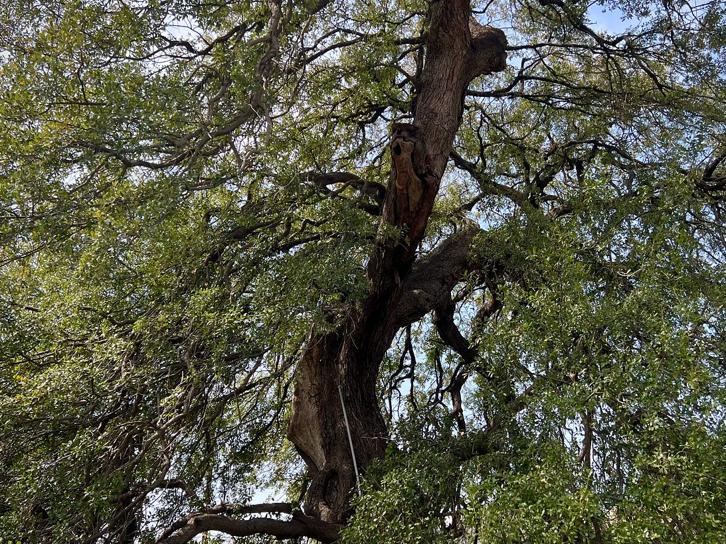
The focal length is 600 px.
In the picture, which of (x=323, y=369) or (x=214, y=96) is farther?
(x=323, y=369)

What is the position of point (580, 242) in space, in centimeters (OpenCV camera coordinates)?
(152, -21, 407)

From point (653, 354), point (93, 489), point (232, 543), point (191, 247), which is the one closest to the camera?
point (653, 354)

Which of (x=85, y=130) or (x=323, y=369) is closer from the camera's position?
(x=85, y=130)

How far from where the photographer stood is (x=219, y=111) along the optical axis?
4386 mm

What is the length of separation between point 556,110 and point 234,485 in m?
5.07

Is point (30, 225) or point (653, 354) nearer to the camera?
point (653, 354)

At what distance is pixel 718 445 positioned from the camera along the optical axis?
8.91ft

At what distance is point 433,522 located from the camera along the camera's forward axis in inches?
139

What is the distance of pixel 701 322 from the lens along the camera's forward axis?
321cm

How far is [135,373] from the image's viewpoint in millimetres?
4013

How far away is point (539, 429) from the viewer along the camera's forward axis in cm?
356

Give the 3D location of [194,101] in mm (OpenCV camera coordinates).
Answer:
(-1205, -1227, 4369)

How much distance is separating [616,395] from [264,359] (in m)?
2.68

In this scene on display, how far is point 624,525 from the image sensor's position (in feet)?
8.79

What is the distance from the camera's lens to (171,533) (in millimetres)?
4349

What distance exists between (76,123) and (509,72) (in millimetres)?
4957

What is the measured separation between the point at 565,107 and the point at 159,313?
4.77m

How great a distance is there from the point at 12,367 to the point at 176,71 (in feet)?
8.08

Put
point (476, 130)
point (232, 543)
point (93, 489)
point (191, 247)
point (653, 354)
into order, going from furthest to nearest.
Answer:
1. point (476, 130)
2. point (232, 543)
3. point (191, 247)
4. point (93, 489)
5. point (653, 354)

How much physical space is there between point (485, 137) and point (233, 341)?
15.7ft

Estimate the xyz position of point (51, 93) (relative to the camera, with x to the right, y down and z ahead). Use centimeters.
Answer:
(-199, -115, 396)

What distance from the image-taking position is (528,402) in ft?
11.5
